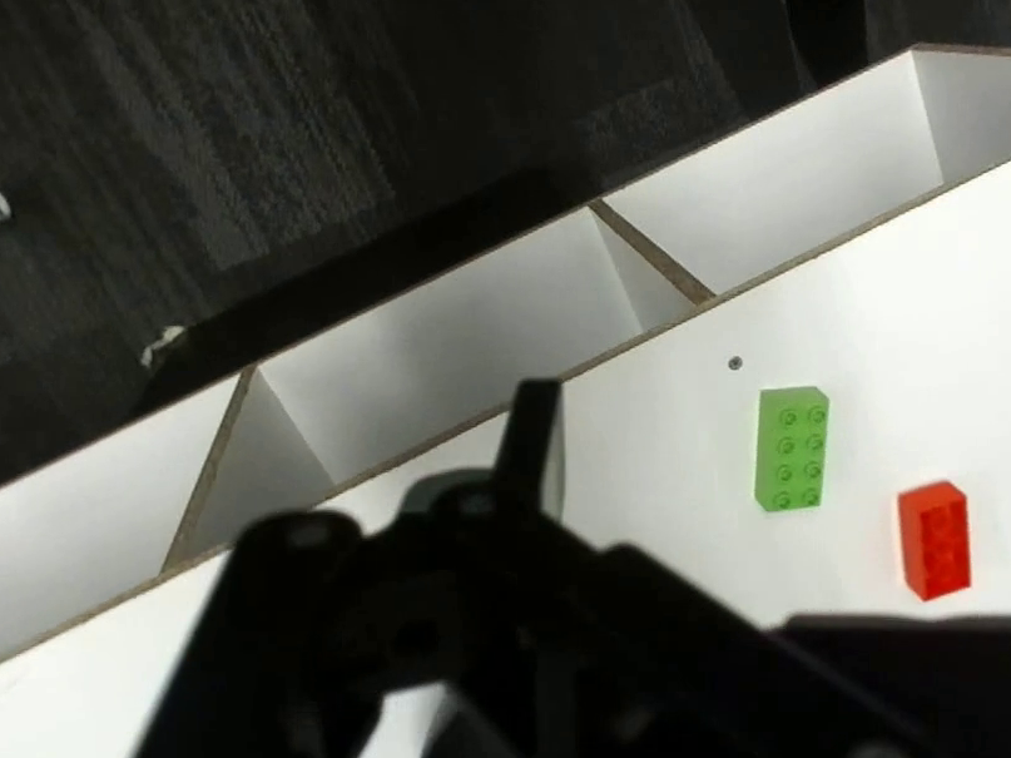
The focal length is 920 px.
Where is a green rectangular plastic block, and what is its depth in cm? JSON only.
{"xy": [791, 446], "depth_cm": 49.0}
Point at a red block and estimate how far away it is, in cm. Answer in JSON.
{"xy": [935, 546], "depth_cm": 52.1}
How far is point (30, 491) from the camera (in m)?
0.74
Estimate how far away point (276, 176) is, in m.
1.16
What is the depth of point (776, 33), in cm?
105.3
